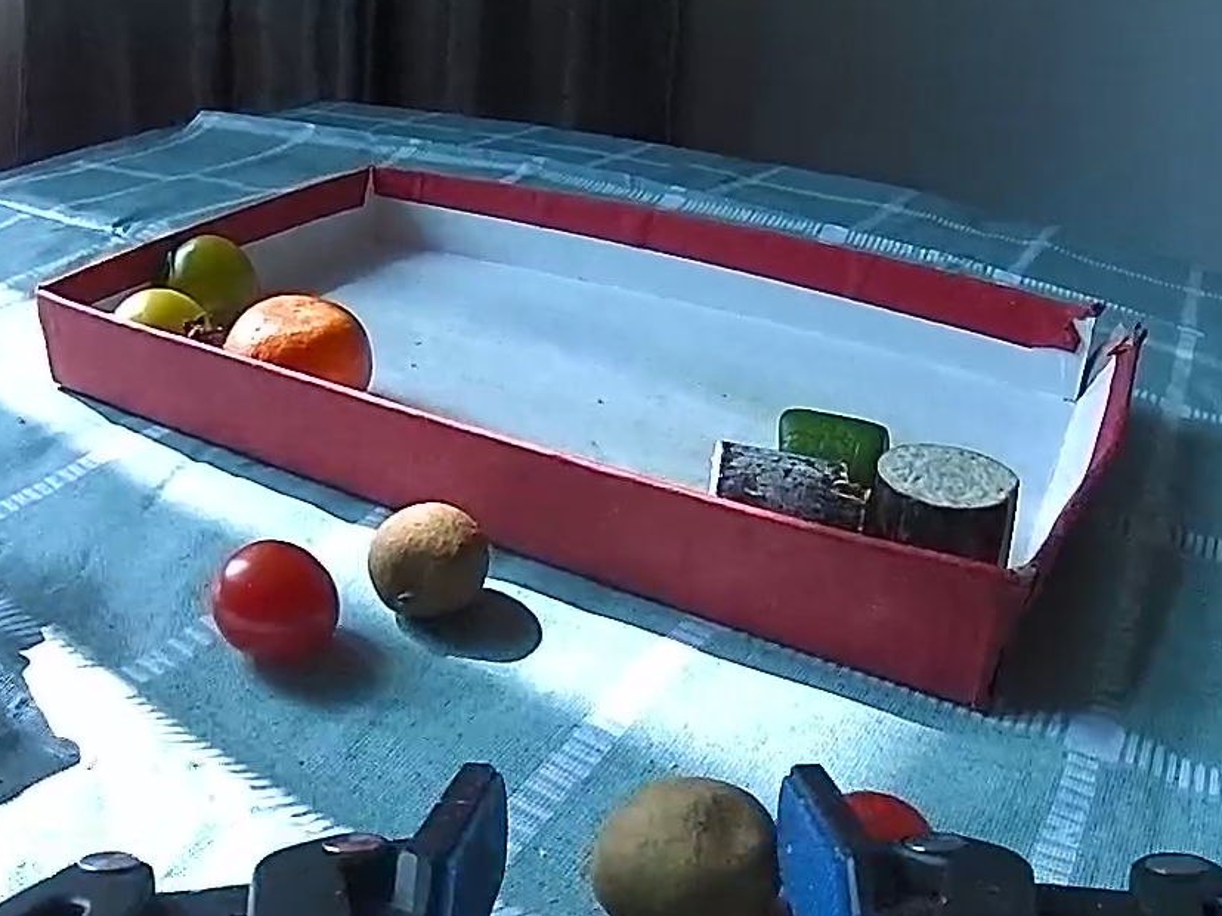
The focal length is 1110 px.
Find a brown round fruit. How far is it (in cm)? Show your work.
Location: (427, 559)
Edges: (368, 561), (488, 561)
Apparent size = 488 - 368 = 120 px
Actual size ~ 2.6 cm
Depth = focal length * actual size / apparent size = 1110 * 2.6 / 120 = 24.1 cm
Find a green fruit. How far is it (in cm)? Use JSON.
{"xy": [213, 272], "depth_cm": 35.6}
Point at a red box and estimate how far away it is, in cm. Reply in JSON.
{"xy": [624, 331], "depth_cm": 38.8}
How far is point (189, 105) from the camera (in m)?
0.957
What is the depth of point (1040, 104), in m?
1.081
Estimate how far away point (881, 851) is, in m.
0.099
